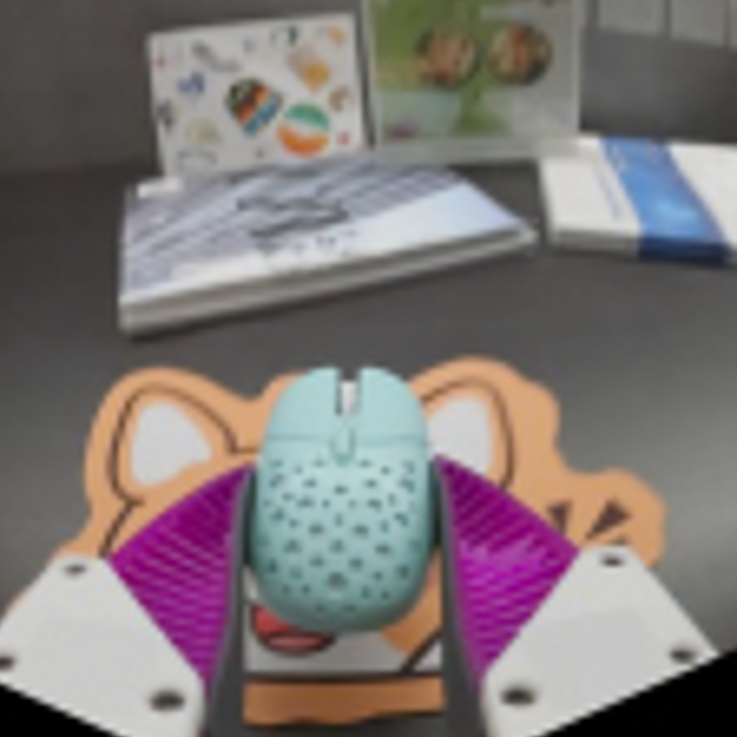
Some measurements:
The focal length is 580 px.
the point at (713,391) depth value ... 302 mm.
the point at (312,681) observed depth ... 190 mm.
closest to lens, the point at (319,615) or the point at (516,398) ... The point at (319,615).
